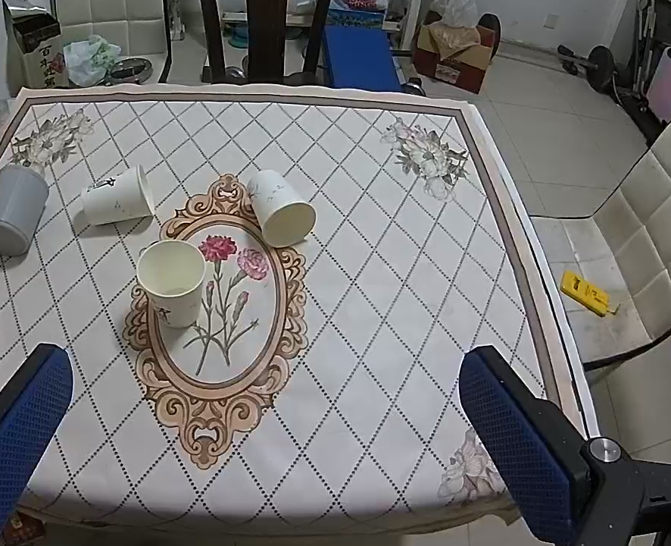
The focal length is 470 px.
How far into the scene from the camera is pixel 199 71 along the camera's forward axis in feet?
6.645

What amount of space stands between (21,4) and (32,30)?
135mm

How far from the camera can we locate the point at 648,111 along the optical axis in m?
2.372

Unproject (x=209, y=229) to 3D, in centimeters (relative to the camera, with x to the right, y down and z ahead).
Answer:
(-16.9, -5.7, 60.9)

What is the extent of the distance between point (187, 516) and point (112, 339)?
0.730ft

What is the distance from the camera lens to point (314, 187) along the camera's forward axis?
2.232 ft

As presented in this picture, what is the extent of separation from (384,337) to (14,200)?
0.505 meters

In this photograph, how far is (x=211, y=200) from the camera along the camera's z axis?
0.639 m

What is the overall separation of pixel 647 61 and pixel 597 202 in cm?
131.7

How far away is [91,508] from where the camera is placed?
0.399 m

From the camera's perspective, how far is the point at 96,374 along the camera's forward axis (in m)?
0.470

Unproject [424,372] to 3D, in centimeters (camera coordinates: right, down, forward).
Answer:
(10.7, 11.8, 53.9)

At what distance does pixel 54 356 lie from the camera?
100mm

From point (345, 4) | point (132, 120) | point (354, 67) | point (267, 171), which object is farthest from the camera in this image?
point (345, 4)

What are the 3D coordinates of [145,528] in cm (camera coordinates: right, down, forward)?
(-19.7, 29.4, 43.6)

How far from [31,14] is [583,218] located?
166.3cm

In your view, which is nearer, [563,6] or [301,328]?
[301,328]

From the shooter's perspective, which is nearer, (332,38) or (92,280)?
(92,280)

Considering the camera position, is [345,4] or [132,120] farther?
[345,4]

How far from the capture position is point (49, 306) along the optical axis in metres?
0.502

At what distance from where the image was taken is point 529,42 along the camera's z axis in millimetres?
2613

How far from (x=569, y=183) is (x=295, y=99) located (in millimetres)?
1662

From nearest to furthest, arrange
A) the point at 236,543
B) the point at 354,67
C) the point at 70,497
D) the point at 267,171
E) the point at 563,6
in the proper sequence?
the point at 70,497
the point at 267,171
the point at 236,543
the point at 354,67
the point at 563,6
